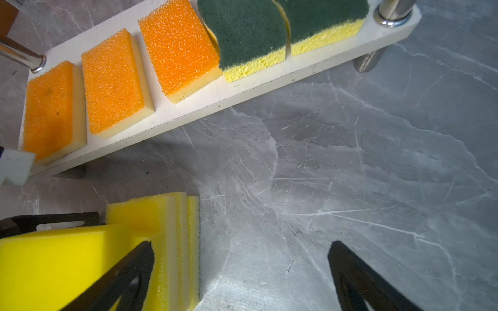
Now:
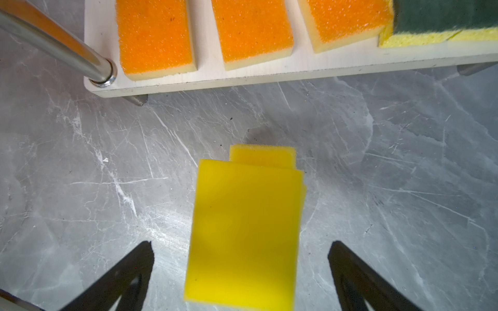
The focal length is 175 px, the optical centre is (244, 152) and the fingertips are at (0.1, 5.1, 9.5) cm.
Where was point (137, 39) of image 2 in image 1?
[36, 135]
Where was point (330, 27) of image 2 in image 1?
[168, 83]
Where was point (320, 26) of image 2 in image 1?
[162, 83]
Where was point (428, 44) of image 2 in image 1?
[272, 65]
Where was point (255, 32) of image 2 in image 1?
[114, 104]
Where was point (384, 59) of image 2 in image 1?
[234, 91]
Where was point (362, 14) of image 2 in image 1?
[194, 63]
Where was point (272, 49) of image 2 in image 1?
[126, 114]
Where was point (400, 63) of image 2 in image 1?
[250, 89]
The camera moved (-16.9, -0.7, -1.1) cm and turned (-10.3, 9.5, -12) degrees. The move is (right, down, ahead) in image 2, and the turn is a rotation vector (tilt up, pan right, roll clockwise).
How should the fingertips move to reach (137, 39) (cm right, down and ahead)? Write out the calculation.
Match in image 1: (36, 135)
Lens distortion: small
Without the rotation = (36, 135) rotated by (10.3, -9.5, 12) degrees = (-57, 30)
Parallax in x = -57 - 137 = -194 px
Pixels from centre = -57 - 244 = -301 px
Depth = (focal length * move right - pixels from centre * move ahead) / parallax = (175 * (-16.9) - (-301) * (-1.1)) / (-194) = (-2957.5 - 331.1) / (-194) = -3288.6 / (-194) = 17.0 cm
Right of the camera ~ -10.3 cm
Down from the camera ~ -10.3 cm
Offset = (right, down, depth) - fingertips = (-10.3, -10.3, 17.0) - (0.1, 5.1, 9.5) = (-10.4, -15.4, 7.5) cm
Between the fingers? no
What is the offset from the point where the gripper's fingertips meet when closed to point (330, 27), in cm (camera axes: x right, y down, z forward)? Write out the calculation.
Match in image 1: (168, 83)
Lens distortion: small
Without the rotation = (168, 83) rotated by (10.3, -9.5, 12) degrees = (143, 13)
Parallax in x = 143 - 330 = -187 px
Pixels from centre = 143 - 244 = -101 px
Depth = (focal length * move right - pixels from centre * move ahead) / parallax = (175 * (-16.9) - (-101) * (-1.1)) / (-187) = (-2957.5 - 111.1) / (-187) = -3068.6 / (-187) = 16.4 cm
Right of the camera ~ 8.2 cm
Down from the camera ~ -10.9 cm
Offset = (right, down, depth) - fingertips = (8.2, -10.9, 16.4) - (0.1, 5.1, 9.5) = (8.1, -16.0, 6.9) cm
Between the fingers? no
